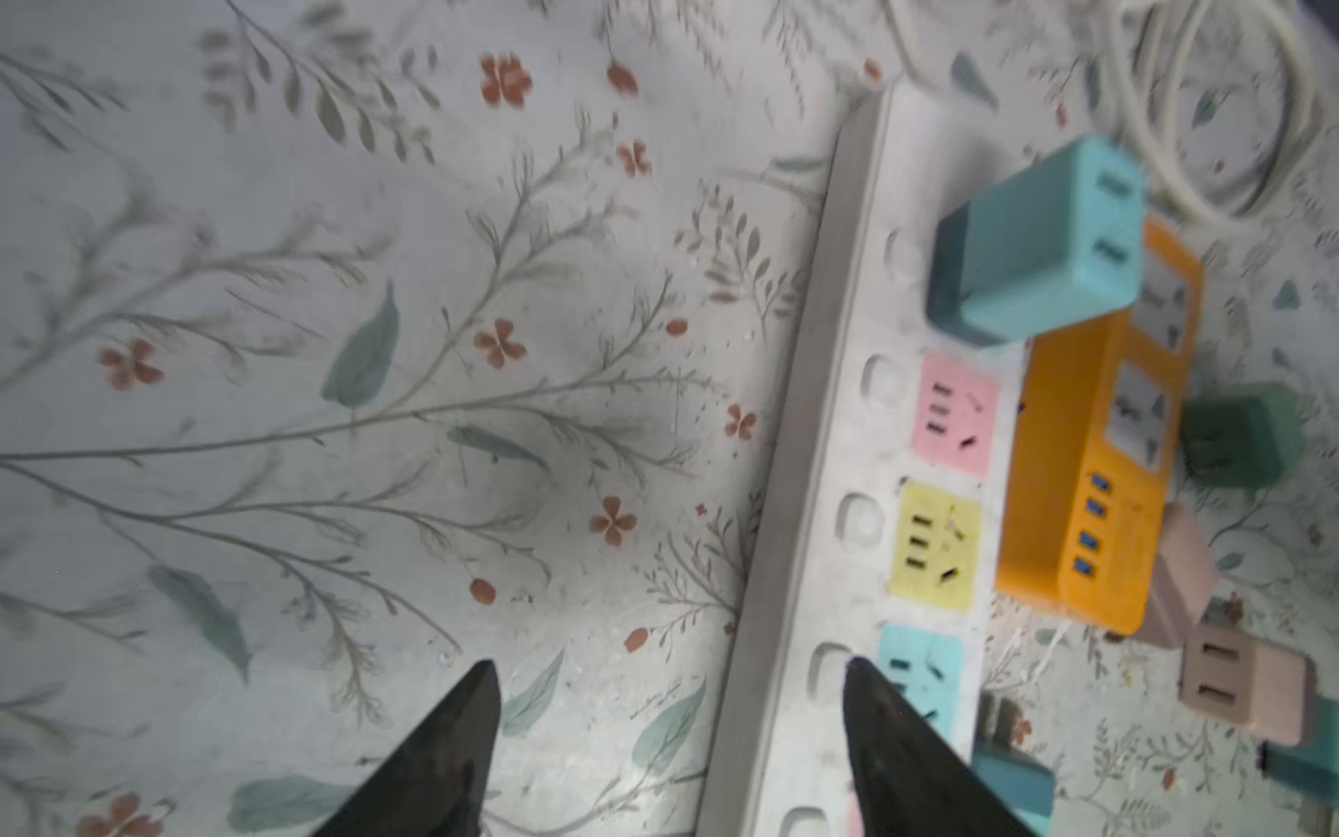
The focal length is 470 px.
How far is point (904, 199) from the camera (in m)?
0.158
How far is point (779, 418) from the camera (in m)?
0.173
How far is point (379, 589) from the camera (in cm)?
13.0
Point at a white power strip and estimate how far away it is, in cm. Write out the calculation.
Pixel: (918, 158)
Endpoints: (776, 453), (1003, 500)
Apparent size = sqrt((1003 - 776)^2 + (500 - 453)^2) = 232 px
True size: about 8.1 cm
Distance = focal length * true size / apparent size = 470 * 8.1 / 232 = 16.4 cm
